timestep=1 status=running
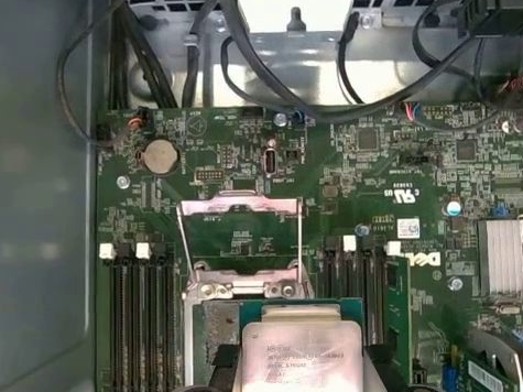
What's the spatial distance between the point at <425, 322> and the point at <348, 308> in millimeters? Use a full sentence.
The point at <425, 322> and the point at <348, 308> sit about 109 millimeters from each other.
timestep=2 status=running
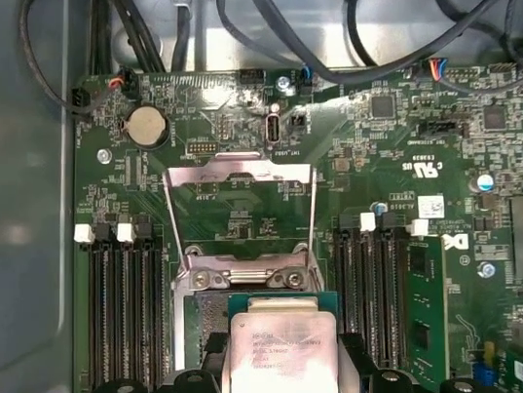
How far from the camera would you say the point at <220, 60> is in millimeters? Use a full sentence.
Measured from the camera, the point at <220, 60> is 220 millimeters away.
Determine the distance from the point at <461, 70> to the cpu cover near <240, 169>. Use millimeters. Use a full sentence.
The estimated distance from the cpu cover near <240, 169> to the point at <461, 70> is 127 millimeters.
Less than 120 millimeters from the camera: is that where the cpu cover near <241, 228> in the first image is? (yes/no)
no
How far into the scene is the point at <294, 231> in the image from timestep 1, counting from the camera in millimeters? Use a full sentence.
In camera coordinates, the point at <294, 231> in the image from timestep 1 has a depth of 257 millimeters.
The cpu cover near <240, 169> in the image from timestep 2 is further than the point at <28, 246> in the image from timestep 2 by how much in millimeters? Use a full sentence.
Relative to the point at <28, 246> in the image from timestep 2, the cpu cover near <240, 169> in the image from timestep 2 is further back by 31 millimeters.
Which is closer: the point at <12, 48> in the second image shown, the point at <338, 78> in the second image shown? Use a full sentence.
Between the point at <12, 48> in the second image shown and the point at <338, 78> in the second image shown, the one closer to the camera is the point at <12, 48> in the second image shown.
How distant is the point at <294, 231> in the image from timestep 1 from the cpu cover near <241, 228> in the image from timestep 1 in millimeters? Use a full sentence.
The real-world distance between the cpu cover near <241, 228> in the image from timestep 1 and the point at <294, 231> in the image from timestep 1 is approximately 31 millimeters.
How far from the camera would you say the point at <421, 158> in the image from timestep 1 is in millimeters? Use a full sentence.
From the lens, the point at <421, 158> in the image from timestep 1 is about 248 millimeters away.
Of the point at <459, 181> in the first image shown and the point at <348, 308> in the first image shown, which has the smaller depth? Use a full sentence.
Between the point at <348, 308> in the first image shown and the point at <459, 181> in the first image shown, the nearer to the camera turns out to be the point at <348, 308> in the first image shown.
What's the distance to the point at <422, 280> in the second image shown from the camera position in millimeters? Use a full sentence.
The point at <422, 280> in the second image shown sits 175 millimeters from the camera.
